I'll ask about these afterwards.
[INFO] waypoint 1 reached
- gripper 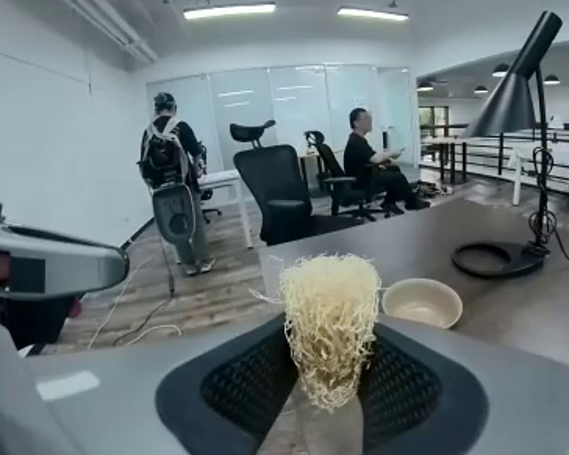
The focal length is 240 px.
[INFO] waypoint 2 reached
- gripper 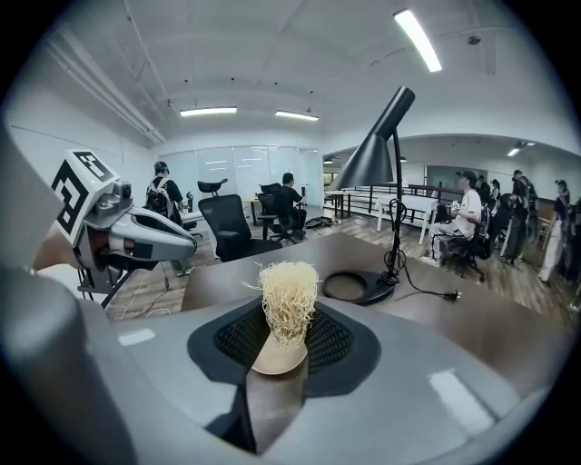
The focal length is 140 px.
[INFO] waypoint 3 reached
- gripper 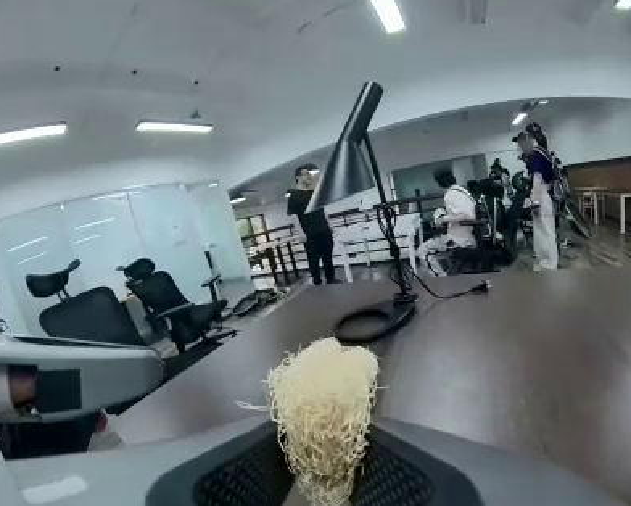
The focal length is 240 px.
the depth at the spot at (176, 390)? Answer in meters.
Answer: 0.40 m
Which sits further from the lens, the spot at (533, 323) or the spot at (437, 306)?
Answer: the spot at (437, 306)
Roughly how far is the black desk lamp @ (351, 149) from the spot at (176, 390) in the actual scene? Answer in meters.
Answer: 0.60 m
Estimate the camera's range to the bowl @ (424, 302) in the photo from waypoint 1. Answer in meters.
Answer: 0.33 m
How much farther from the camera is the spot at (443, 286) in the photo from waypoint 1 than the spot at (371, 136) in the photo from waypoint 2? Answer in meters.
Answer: 0.07 m
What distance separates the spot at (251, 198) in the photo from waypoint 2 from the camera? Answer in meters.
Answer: 3.93 m
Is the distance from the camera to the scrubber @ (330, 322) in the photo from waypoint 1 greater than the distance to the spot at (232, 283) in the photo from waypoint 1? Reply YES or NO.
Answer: NO
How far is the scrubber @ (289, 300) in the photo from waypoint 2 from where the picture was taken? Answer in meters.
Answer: 0.07 m
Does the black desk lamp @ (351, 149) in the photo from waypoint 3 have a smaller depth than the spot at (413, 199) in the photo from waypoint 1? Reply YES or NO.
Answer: YES
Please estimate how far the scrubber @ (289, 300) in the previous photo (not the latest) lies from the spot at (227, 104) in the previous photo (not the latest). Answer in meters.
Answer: 4.33 m
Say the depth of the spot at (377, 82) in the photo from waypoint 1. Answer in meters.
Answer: 3.78 m
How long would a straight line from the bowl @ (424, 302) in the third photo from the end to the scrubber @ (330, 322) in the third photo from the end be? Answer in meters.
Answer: 0.34 m
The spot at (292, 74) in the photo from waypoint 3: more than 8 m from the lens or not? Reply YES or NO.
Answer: NO
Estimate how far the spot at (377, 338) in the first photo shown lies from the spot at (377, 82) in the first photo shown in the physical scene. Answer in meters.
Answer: 4.96 m
